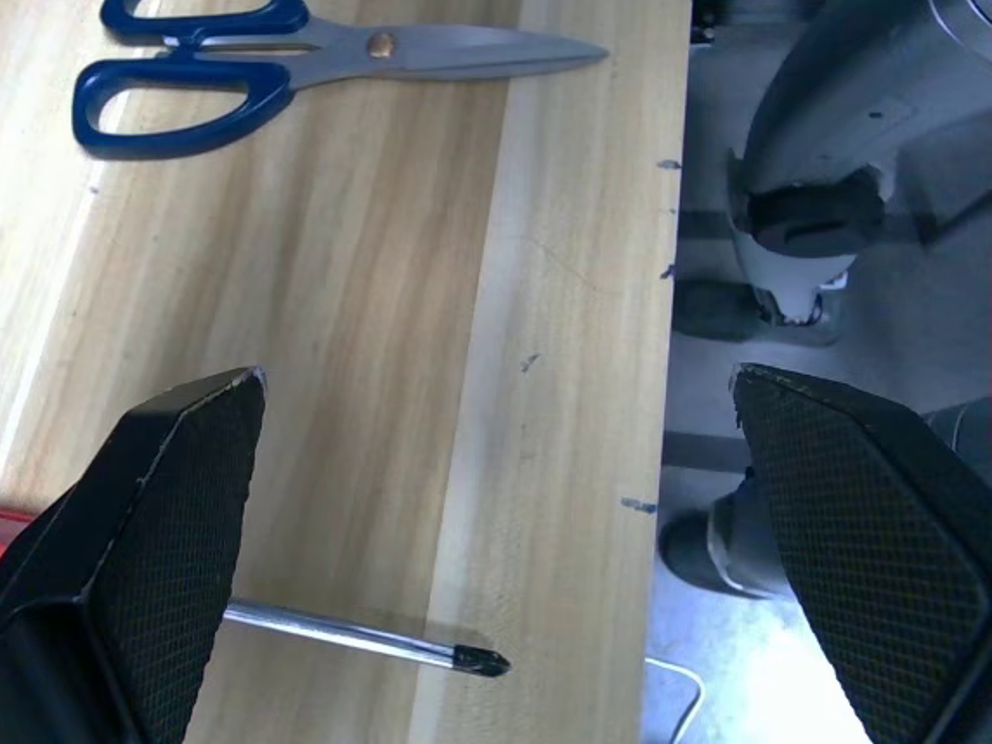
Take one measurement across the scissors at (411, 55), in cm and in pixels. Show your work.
Real span ~ 15.4 cm
Edges: (162, 55), (606, 55)
Span in the image = 606 - 162 = 444 px
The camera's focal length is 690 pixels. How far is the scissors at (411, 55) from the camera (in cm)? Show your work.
Distance from the camera = focal length * real span / span in the image = 690 * 15.4 / 444 = 23.9 cm
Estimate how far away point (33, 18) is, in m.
0.267
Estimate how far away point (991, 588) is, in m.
0.057
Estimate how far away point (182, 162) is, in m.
0.238
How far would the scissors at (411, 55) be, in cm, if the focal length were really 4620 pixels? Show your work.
Distance from the camera = focal length * real span / span in the image = 4620 * 15.4 / 444 = 160.2 cm
